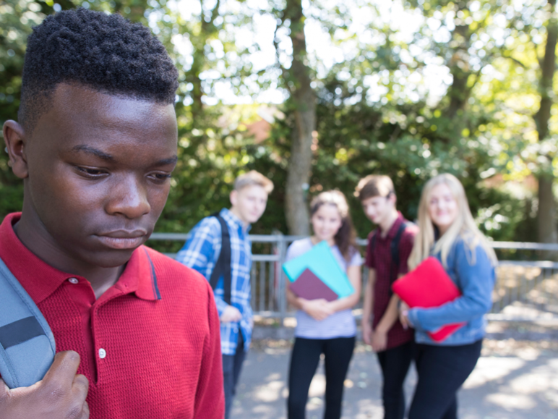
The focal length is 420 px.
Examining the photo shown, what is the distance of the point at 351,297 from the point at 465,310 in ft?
2.94

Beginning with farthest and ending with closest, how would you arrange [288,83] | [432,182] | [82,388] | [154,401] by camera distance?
[288,83]
[432,182]
[154,401]
[82,388]

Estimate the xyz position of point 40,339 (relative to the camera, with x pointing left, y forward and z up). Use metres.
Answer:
(0.48, 0.83, -0.26)

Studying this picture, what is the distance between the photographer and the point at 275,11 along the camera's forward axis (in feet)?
22.3

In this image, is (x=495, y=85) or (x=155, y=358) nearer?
(x=155, y=358)

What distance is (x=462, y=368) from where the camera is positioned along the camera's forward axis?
107 inches

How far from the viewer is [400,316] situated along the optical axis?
3183 mm

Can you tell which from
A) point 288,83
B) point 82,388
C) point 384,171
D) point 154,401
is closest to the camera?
point 82,388

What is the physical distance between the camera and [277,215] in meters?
8.78

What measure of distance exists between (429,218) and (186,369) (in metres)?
2.44

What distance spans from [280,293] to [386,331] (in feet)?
10.3

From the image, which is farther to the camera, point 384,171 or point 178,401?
point 384,171

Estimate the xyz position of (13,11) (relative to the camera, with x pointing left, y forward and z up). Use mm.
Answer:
(3540, 5556, 2638)

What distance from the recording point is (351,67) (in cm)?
688

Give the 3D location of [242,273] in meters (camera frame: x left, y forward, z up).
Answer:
(0.26, 2.95, -0.44)

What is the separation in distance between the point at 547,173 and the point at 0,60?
911 cm

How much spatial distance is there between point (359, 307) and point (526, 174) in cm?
559

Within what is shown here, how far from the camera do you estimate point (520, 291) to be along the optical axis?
6.74 metres

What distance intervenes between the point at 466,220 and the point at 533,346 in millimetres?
4400

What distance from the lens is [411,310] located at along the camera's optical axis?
9.33 feet

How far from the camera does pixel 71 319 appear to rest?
0.94m

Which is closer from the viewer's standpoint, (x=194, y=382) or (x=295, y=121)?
(x=194, y=382)

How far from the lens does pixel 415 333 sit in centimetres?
296
